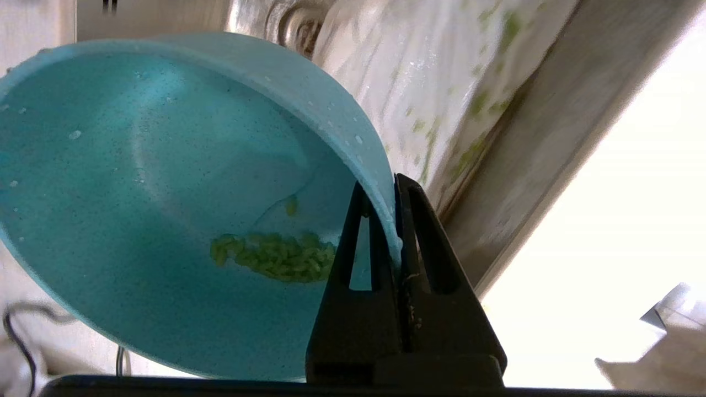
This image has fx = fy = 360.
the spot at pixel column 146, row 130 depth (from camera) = 141 mm
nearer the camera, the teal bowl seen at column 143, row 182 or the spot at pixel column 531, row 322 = the teal bowl seen at column 143, row 182
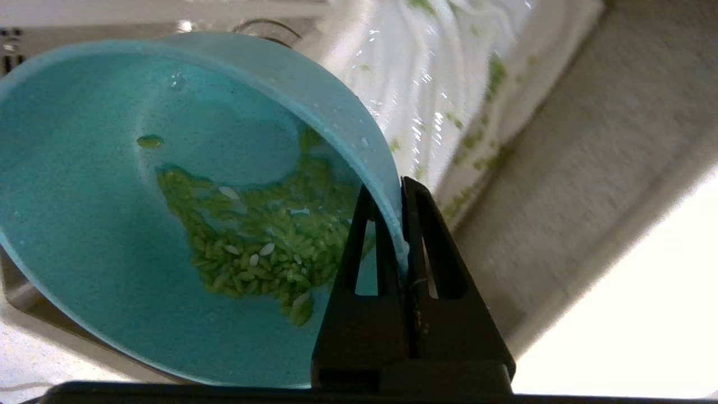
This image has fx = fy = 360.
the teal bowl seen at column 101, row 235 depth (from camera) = 143 mm
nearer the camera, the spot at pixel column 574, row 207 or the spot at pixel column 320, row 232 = the spot at pixel column 320, row 232
